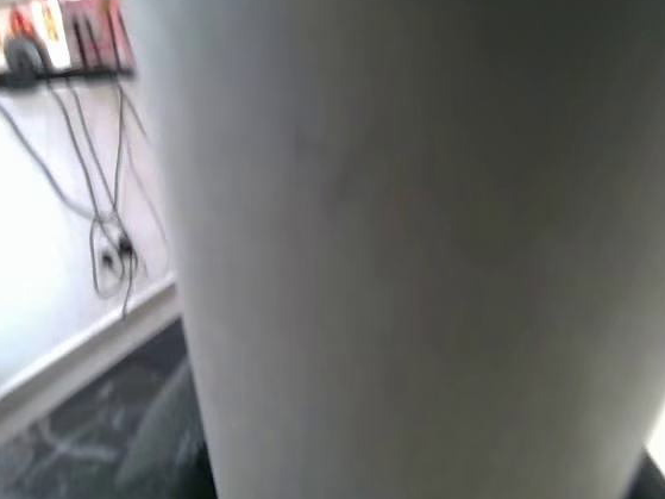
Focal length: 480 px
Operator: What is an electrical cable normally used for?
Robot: It is used to carry power or signals to a device.
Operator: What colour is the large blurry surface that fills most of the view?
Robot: The large blurry surface is grey.
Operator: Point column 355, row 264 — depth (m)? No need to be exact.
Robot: Point column 355, row 264 sits about 0.06 metres away.
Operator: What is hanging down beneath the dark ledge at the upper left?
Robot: Several tangled cables
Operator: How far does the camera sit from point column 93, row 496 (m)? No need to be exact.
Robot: Somewhere near 0.23 metres.
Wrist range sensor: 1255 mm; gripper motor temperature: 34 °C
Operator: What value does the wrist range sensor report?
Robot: 1255 mm
